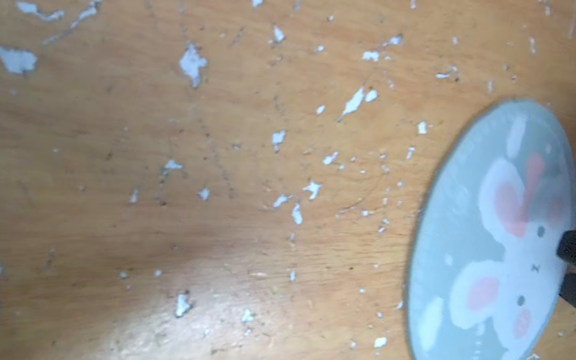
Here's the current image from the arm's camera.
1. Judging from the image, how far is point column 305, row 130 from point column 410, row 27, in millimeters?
72 millimeters.
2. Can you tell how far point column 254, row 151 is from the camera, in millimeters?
140 millimeters.
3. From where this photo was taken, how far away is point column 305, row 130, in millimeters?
153 millimeters.
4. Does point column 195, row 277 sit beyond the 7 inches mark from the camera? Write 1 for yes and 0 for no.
0
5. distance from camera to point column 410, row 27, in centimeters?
18.2 centimeters.
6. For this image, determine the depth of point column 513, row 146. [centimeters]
23.9 centimeters.
